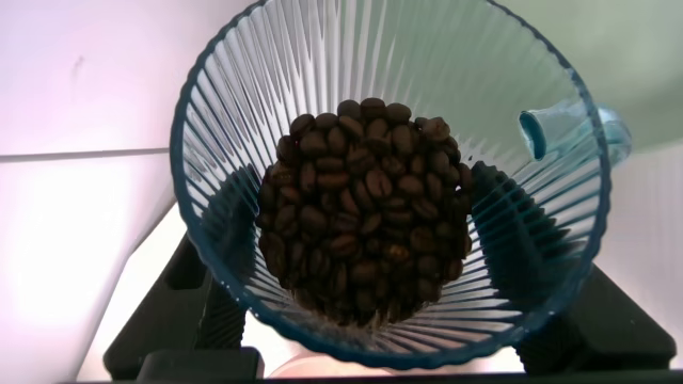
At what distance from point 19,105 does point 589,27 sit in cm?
30.4

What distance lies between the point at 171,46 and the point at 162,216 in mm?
180

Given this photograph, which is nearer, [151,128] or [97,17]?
[97,17]

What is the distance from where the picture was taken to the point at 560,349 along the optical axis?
7.1 centimetres

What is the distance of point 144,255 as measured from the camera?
1.168 ft

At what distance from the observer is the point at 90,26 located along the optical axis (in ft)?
0.605

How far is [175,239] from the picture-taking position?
13.14 inches

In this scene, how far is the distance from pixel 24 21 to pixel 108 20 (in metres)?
0.037

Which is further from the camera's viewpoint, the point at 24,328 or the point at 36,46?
the point at 24,328

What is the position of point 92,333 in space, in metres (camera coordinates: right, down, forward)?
(-0.294, 0.173, 0.414)

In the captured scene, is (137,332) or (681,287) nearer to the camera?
(137,332)

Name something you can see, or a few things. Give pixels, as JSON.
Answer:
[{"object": "cup", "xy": [395, 182]}]

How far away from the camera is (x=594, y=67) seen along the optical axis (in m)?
0.173

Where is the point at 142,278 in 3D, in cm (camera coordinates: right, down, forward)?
(-20.4, 9.4, 36.4)

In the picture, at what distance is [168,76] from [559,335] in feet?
0.857

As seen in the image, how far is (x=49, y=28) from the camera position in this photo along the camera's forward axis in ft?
0.565

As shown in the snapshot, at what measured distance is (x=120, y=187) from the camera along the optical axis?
0.936ft

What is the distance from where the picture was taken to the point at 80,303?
35.4cm
